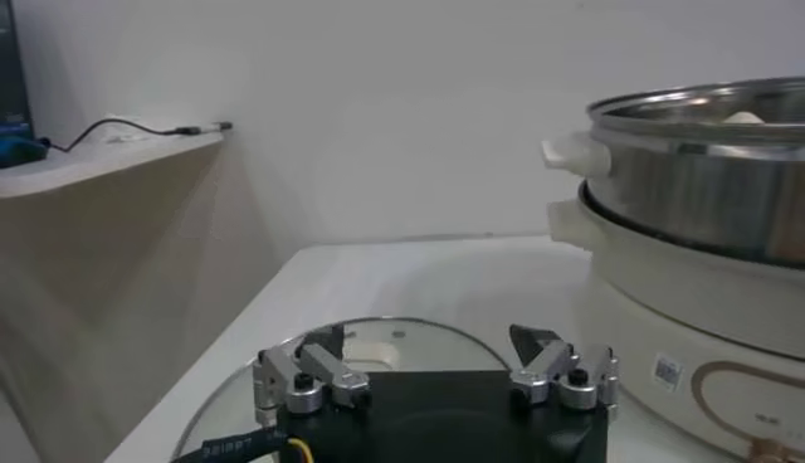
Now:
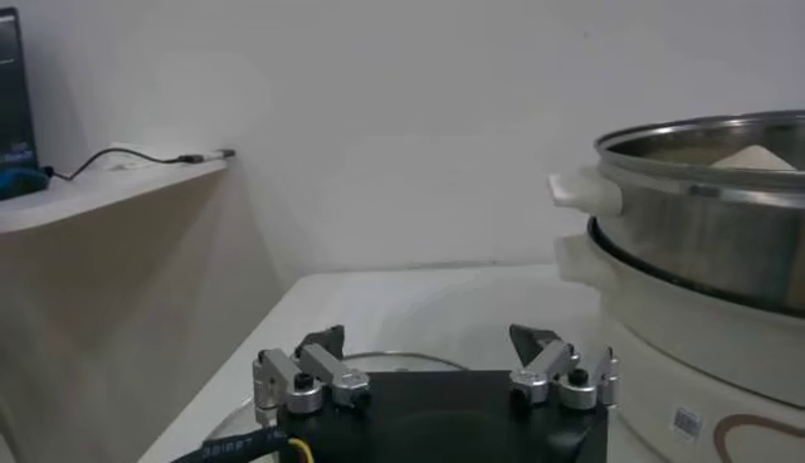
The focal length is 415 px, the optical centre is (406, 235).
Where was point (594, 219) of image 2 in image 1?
[585, 184]
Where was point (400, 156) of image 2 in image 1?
[397, 128]
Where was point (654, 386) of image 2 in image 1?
[639, 341]
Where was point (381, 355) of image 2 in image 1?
[377, 320]
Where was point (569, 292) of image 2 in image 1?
[562, 262]
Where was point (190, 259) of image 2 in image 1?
[188, 233]
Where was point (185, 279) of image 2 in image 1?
[184, 253]
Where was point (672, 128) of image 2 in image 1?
[664, 97]
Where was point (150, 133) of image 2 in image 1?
[145, 106]
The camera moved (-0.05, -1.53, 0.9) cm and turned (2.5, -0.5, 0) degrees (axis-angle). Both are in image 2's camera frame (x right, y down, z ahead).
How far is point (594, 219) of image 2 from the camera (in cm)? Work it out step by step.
Match in image 1: (585, 184)
Lens distortion: small
With the camera's turn undone = (585, 184) rotated by (-2.5, 0.5, 0) degrees = (589, 202)
Disparity in y = 202 − 219 = -17 px
Pixels from centre = 202 − 235 = -33 px
Depth = (focal length × move down − pixels from centre × move ahead) / disparity = (415 × (-1.53) − (-33) × 0.9) / (-17) = (-634.95 − (-29.7)) / (-17) = -605.25 / (-17) = 35.6 cm
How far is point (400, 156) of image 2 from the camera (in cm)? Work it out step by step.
Match in image 1: (397, 128)
Lens distortion: small
With the camera's turn undone = (397, 128) rotated by (-2.5, 0.5, 0) degrees = (401, 147)
Disparity in y = 147 − 156 = -9 px, too small to triangulate
Depth ≈ 63.6 cm
